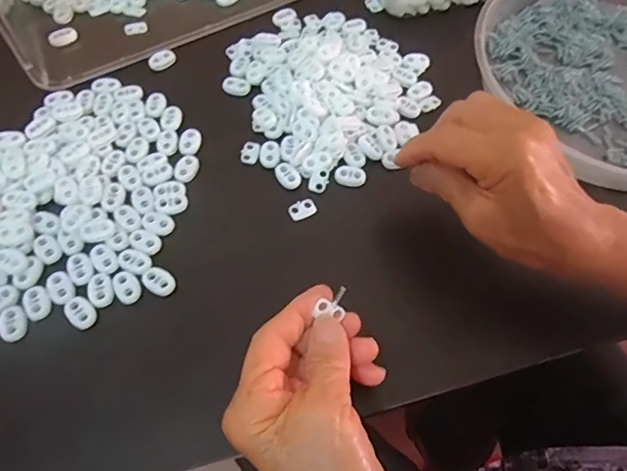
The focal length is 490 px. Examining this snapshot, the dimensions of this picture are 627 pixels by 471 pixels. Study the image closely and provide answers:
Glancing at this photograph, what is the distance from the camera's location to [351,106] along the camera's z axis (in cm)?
38.3

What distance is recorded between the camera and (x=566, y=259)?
262mm

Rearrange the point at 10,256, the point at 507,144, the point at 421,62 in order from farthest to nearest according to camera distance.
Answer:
the point at 421,62
the point at 10,256
the point at 507,144

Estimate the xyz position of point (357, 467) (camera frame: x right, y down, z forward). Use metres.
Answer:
(0.019, 0.101, 0.215)

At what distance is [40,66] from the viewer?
1.265 ft

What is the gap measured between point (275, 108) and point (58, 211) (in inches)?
6.91

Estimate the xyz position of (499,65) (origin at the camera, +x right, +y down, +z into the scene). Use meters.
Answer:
(0.159, -0.145, 0.422)

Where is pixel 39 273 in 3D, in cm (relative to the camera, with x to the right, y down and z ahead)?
(-17.9, 2.5, 32.1)

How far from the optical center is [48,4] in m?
0.44

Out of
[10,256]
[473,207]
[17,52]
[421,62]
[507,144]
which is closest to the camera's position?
[507,144]

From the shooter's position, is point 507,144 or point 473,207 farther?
point 473,207

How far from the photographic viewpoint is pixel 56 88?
39.5 cm

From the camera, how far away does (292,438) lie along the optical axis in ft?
0.71

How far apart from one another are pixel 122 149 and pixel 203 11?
0.16 metres

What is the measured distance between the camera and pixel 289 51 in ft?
1.35

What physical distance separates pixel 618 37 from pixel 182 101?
15.34 inches

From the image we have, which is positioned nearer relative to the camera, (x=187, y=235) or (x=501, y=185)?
(x=501, y=185)

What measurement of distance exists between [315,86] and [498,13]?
0.19 m

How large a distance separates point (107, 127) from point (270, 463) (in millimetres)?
276

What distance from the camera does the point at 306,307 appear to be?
0.26 meters

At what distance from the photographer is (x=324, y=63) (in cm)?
39.7

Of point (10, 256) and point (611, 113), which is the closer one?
point (10, 256)

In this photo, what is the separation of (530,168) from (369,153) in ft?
0.46
